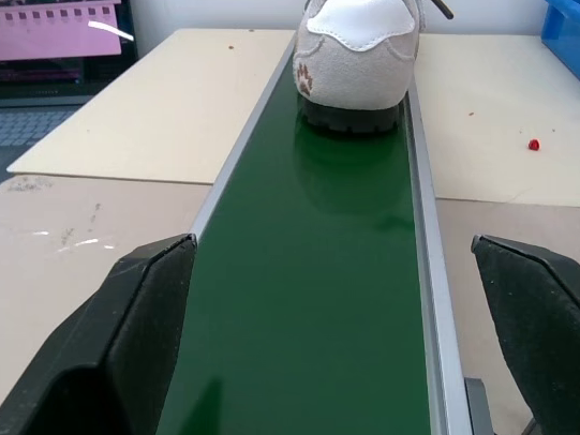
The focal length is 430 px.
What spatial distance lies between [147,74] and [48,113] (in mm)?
213

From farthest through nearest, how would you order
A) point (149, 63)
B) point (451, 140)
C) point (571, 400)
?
point (149, 63)
point (451, 140)
point (571, 400)

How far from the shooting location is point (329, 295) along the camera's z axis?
13.4 cm

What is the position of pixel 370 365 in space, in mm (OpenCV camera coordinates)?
(22, 41, 113)

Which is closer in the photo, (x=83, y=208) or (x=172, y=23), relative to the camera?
(x=83, y=208)

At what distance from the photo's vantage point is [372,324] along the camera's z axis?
0.125m

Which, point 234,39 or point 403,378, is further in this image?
point 234,39

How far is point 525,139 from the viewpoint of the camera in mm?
352

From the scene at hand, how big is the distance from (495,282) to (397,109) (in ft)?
0.500

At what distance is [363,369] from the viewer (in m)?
0.113

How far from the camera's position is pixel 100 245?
26.3 centimetres

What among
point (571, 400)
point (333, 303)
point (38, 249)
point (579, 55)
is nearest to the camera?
point (571, 400)

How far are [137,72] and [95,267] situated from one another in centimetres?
32.9

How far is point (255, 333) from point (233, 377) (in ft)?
0.051

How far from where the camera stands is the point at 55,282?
9.31 inches

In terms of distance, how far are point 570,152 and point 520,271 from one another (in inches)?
12.40

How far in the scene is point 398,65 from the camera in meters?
0.203

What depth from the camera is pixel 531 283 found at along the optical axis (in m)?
0.078

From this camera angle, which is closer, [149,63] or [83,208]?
[83,208]

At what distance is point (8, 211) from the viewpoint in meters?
0.292

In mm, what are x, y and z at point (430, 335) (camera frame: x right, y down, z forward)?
(41, 35, 121)

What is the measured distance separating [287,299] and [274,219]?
42 mm

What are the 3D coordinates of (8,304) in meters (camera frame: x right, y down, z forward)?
(-0.149, 0.046, 0.222)
